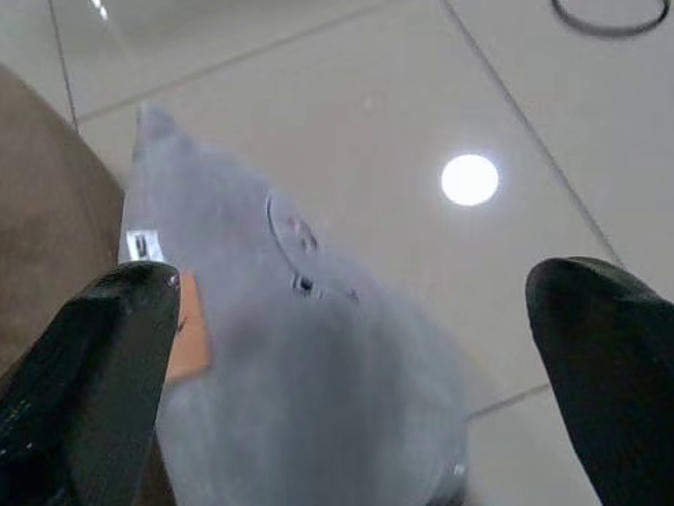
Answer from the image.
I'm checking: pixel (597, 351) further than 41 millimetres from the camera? yep
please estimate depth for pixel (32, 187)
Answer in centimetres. 29.7 centimetres
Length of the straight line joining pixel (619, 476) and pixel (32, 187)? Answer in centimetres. 30.7 centimetres
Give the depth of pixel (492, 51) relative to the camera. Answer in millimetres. 743 millimetres
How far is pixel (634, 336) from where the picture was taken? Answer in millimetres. 75 millimetres
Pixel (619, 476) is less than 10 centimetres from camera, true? yep
